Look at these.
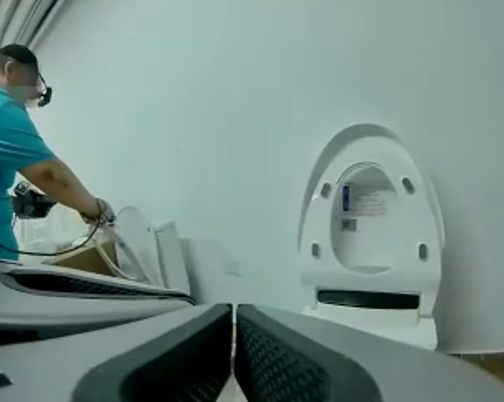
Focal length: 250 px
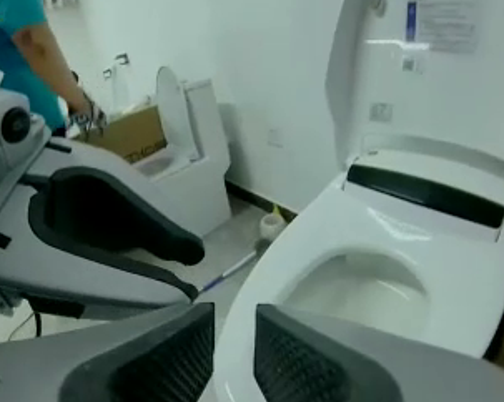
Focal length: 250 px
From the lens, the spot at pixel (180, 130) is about 1147 millimeters away.
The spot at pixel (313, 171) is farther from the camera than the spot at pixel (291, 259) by 470 millimeters.
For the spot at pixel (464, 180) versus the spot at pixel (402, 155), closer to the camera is the spot at pixel (464, 180).
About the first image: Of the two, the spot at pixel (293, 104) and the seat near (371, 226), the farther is the spot at pixel (293, 104).
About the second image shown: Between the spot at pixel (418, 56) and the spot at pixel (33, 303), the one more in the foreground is the spot at pixel (33, 303).
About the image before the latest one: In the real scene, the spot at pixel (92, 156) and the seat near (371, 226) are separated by 1869 millimeters, point to point.
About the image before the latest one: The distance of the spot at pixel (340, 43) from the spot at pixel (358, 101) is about 217 millimeters.
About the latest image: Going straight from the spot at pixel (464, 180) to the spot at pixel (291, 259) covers 349 millimeters.
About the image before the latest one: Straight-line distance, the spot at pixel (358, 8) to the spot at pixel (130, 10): 1298 millimeters.
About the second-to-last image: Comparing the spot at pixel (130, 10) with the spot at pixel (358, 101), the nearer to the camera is the spot at pixel (358, 101).
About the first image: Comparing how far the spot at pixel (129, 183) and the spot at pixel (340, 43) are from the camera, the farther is the spot at pixel (129, 183).
